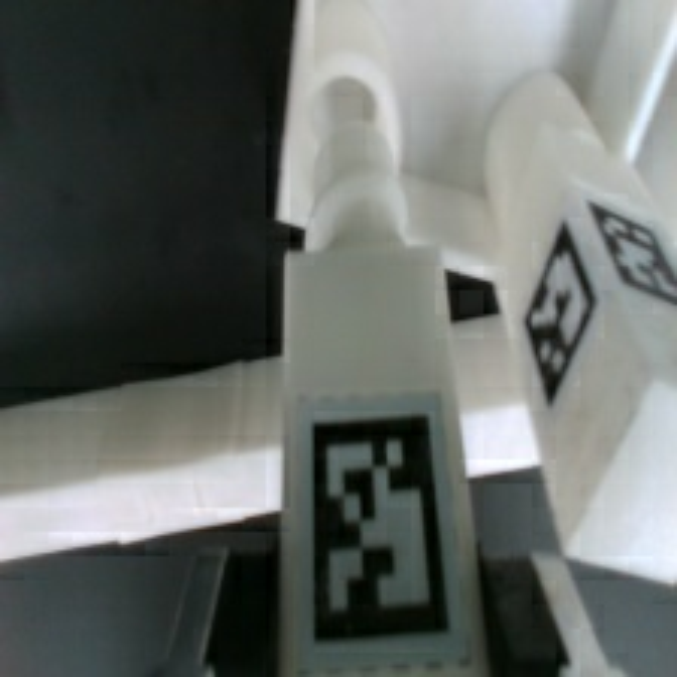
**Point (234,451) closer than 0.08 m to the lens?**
Nope.

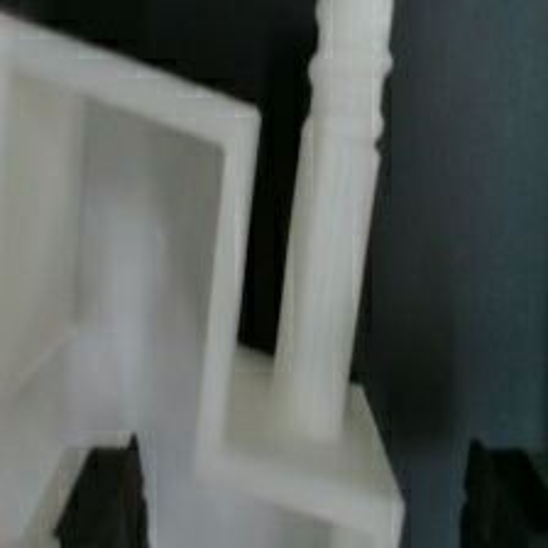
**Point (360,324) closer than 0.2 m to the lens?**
Yep.

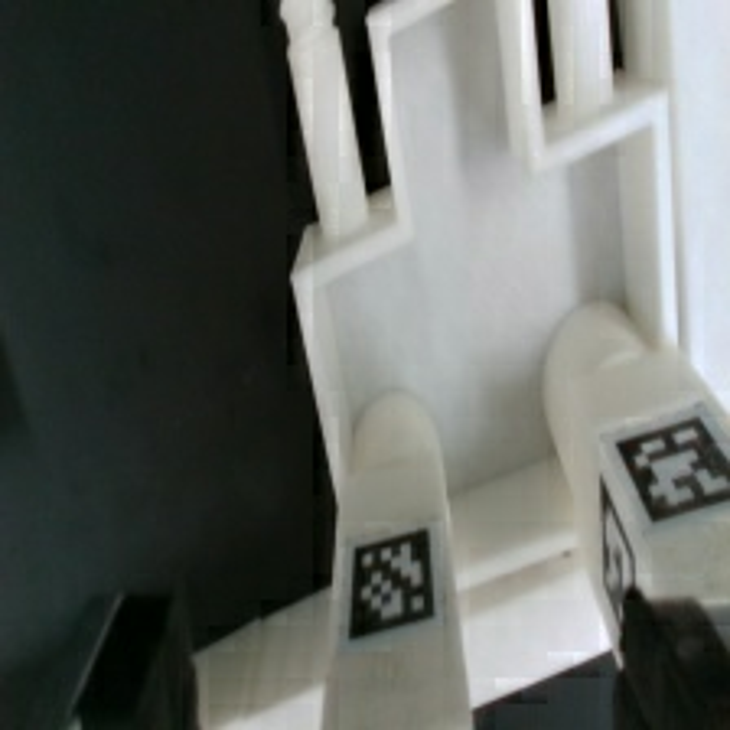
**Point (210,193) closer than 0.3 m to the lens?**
Yep.

